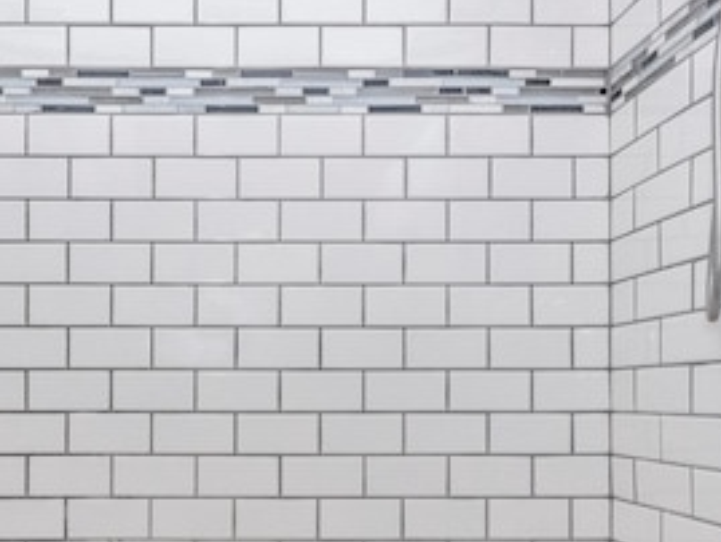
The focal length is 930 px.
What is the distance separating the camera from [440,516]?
5.28ft

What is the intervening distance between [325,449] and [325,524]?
0.43 ft

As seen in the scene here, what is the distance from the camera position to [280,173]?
1648 mm

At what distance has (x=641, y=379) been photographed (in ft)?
5.17

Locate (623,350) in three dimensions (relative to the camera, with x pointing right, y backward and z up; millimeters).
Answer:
(429, -1648, -142)

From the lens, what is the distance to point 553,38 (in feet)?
5.80

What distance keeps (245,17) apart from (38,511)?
926 mm

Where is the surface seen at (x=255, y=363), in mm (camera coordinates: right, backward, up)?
(-181, -1586, -160)

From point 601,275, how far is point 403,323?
36 cm

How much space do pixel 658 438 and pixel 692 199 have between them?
0.36 metres

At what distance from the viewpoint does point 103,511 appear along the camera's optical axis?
1.51 metres

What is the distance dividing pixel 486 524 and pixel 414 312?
1.27 ft

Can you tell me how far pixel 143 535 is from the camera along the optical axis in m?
1.52

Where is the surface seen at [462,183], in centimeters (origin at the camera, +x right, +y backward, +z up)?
(17, -170, 14)

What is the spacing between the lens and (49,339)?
153cm

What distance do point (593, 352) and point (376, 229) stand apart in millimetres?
433

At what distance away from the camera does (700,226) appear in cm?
143

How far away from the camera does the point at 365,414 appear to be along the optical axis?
5.28 ft
